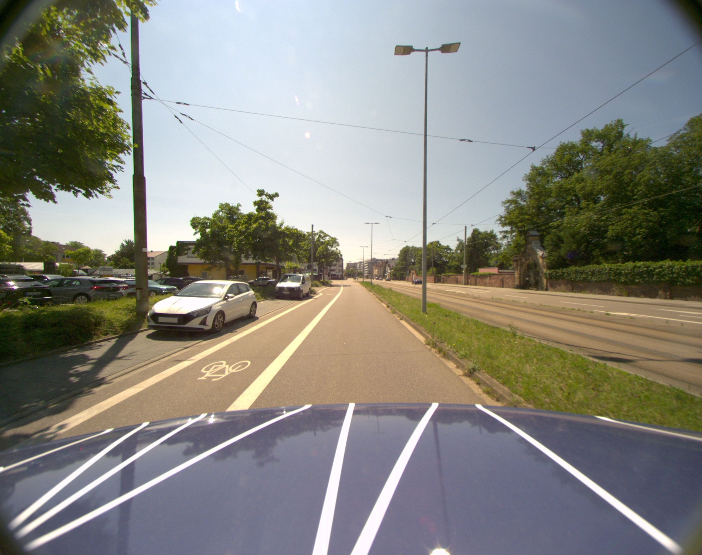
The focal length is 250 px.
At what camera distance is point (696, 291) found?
1452cm

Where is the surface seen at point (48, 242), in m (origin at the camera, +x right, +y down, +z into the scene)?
(-75.64, -9.44, 61.44)

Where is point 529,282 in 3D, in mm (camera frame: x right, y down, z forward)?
(21994, 310, 30657)

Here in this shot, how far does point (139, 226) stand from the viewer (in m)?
7.88

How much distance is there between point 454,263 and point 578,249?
2306 inches

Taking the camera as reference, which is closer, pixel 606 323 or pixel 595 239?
pixel 606 323

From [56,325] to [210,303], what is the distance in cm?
307

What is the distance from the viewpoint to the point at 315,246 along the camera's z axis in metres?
51.7

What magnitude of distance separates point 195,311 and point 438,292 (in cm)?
2256

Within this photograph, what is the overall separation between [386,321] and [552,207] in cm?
3052

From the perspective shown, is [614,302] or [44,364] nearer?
[44,364]

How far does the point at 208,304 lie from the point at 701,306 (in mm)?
22044

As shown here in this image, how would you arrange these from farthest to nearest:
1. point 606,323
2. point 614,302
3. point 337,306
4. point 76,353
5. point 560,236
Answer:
1. point 560,236
2. point 614,302
3. point 337,306
4. point 606,323
5. point 76,353

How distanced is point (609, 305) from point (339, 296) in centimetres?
1772

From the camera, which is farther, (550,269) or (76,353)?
(550,269)

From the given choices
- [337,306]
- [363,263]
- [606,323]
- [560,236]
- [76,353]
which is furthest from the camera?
[363,263]

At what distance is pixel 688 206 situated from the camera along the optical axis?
1864cm

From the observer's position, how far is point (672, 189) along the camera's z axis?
69.2 feet

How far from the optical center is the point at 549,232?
1170 inches

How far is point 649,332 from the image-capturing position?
757cm

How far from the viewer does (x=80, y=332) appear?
18.9ft

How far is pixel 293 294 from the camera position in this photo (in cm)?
1741

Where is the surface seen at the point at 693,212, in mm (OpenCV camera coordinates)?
(28311, -5666, 20486)
